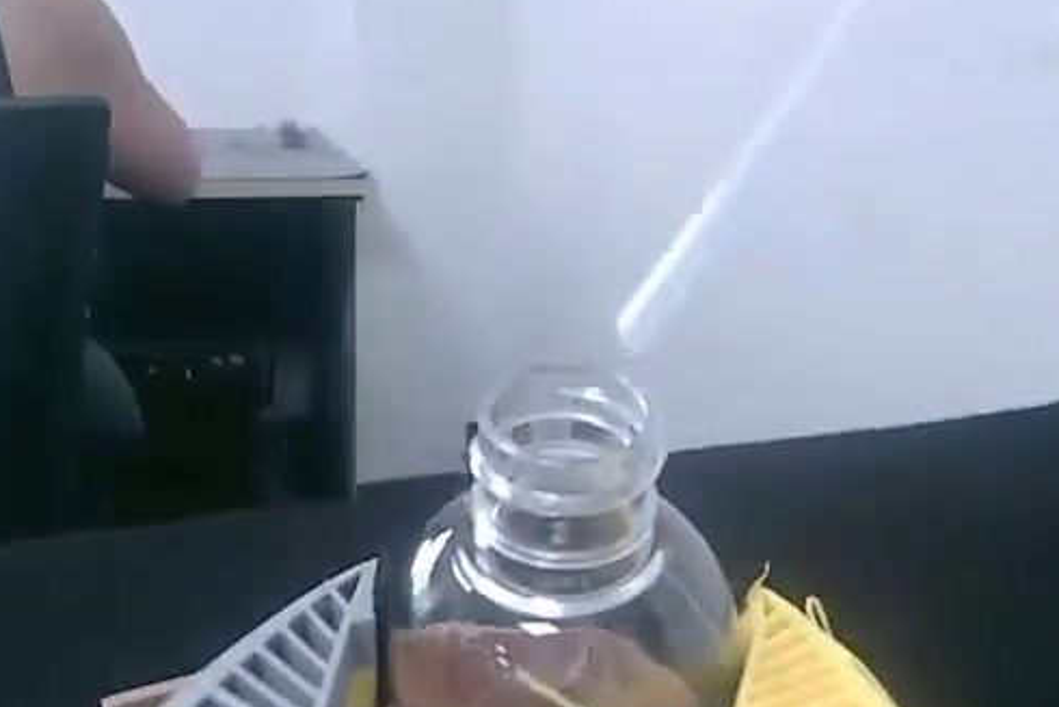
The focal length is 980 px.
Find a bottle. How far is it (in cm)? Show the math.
Location: (565, 606)
Edge pixels: (392, 654), (716, 654)
Apparent span = 716 − 392 = 324 px
True span ≈ 3.9 cm
Depth = focal length × true span / apparent span = 980 × 3.9 / 324 = 11.8 cm
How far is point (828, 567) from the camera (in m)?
0.48
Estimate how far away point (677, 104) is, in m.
1.21
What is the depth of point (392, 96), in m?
1.74
